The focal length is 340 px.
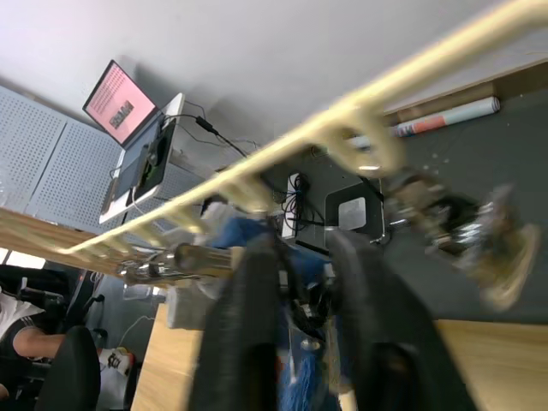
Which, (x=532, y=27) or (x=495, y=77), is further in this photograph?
(x=495, y=77)

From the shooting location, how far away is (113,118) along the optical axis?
1.275 metres

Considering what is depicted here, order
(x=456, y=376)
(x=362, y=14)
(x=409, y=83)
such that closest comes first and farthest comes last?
(x=456, y=376), (x=409, y=83), (x=362, y=14)

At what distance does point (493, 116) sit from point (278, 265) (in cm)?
116.9

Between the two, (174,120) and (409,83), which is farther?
(174,120)

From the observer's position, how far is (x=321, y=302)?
95 millimetres

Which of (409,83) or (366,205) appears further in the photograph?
(366,205)

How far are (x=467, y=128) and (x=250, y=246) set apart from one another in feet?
3.840

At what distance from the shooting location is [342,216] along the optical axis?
112.7cm

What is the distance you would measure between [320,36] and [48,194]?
127.6 cm

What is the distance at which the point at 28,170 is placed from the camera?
1378 mm

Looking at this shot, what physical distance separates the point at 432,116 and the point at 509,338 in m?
0.984

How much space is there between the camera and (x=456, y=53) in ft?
0.286

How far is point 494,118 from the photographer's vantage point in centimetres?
100.2

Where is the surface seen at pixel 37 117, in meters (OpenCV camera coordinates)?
(-1.029, -0.376, 1.422)

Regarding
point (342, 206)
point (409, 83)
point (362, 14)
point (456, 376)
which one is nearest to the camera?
point (456, 376)

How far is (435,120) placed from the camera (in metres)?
1.087

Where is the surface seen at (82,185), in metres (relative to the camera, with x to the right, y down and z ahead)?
(-0.870, -0.087, 1.494)

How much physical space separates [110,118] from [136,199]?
422 millimetres

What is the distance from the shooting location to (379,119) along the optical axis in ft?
0.304

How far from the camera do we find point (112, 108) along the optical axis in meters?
1.240

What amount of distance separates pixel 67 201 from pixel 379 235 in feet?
4.299

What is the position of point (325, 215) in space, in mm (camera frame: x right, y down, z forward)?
(181, 39, 1197)
